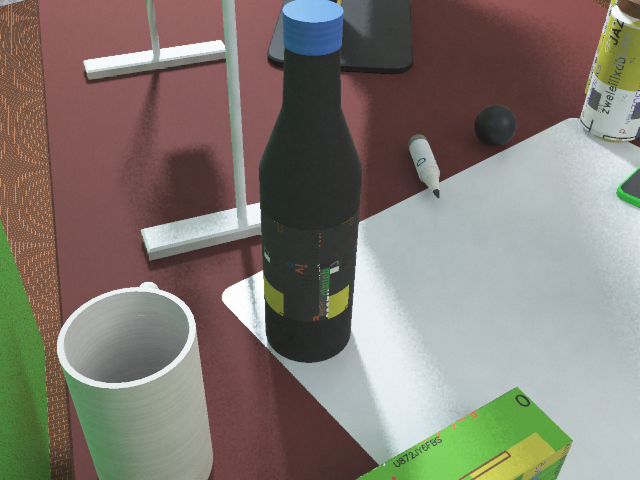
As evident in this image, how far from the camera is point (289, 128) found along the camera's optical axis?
374mm

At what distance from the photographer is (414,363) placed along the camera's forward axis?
47.3 centimetres

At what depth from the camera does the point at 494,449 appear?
37.8 cm

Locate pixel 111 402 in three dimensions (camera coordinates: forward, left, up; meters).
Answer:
(0.322, 0.096, -0.075)

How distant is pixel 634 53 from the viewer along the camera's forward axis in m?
0.631

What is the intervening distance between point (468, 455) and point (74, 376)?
0.675ft

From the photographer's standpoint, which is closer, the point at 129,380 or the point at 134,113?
the point at 129,380

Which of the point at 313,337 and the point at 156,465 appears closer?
the point at 156,465

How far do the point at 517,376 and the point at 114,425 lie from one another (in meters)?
0.265

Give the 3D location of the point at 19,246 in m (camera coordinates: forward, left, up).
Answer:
(1.731, 0.741, -0.016)

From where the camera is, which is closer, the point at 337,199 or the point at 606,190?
the point at 337,199

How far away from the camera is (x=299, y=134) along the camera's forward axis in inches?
14.64

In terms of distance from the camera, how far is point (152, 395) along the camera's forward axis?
0.326 m

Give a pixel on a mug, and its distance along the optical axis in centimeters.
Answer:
(147, 409), 33.0 centimeters

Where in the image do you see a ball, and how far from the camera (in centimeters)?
(495, 125), 65.8 centimeters

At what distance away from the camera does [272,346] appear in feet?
1.574

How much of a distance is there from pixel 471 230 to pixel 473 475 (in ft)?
0.849

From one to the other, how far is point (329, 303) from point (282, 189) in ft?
0.297

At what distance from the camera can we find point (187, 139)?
0.684m
